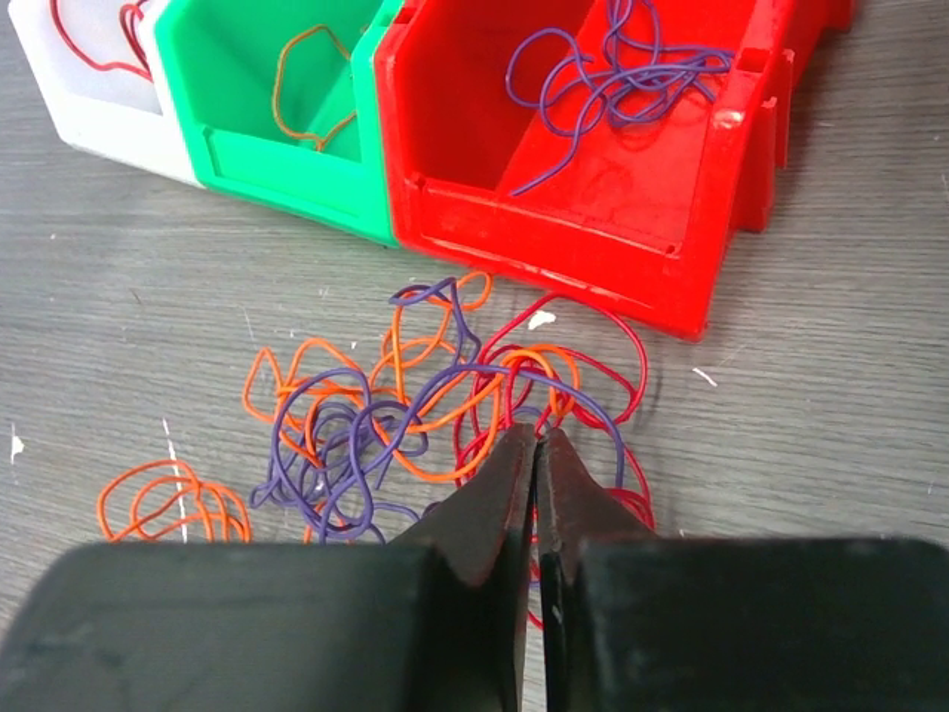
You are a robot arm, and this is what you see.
Out of the red bin at pixel (611, 236) and the green bin at pixel (223, 37), the TCP is closer to the red bin.
